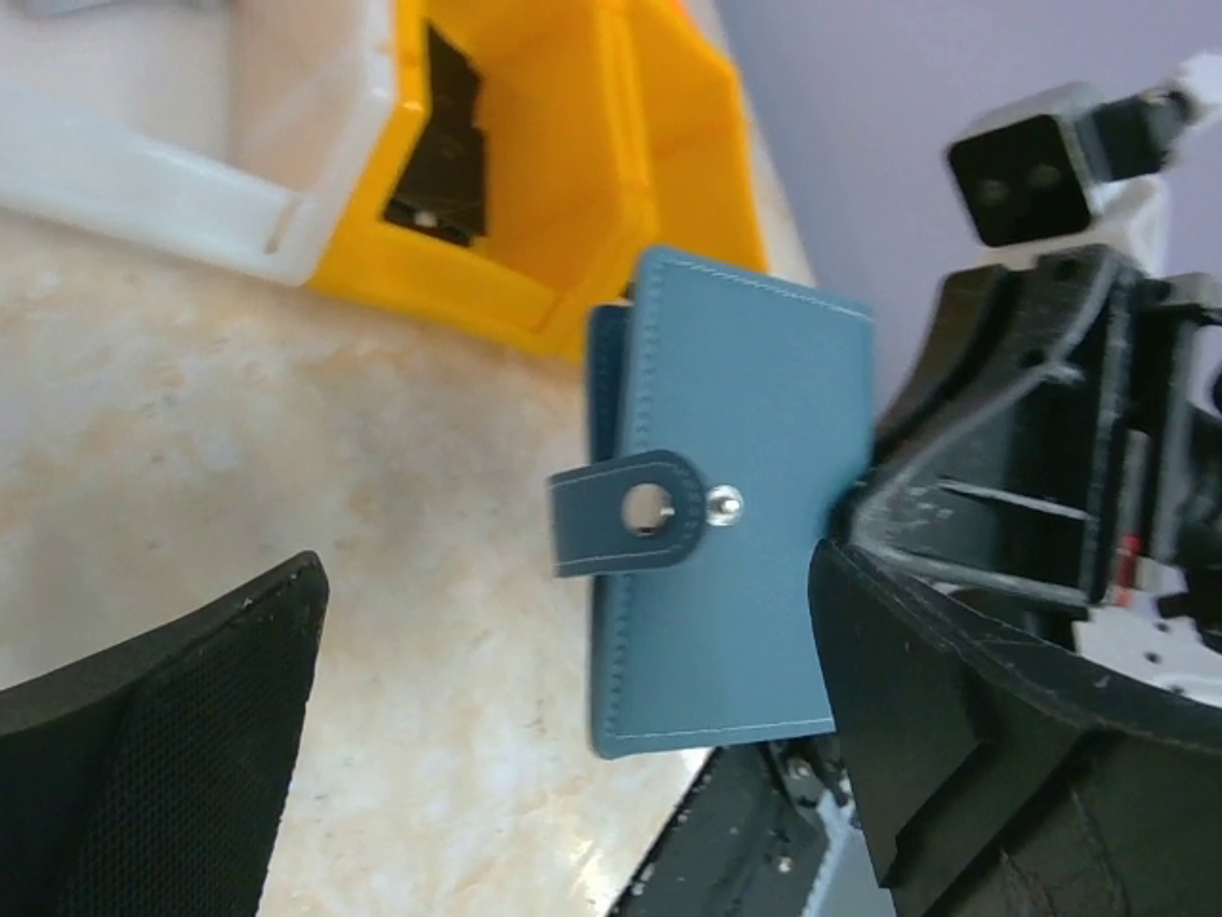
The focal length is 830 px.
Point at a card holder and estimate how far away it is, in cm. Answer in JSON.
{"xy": [730, 363], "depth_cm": 18.1}
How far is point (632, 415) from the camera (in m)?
0.169
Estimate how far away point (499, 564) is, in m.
0.347
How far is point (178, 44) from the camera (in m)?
0.276
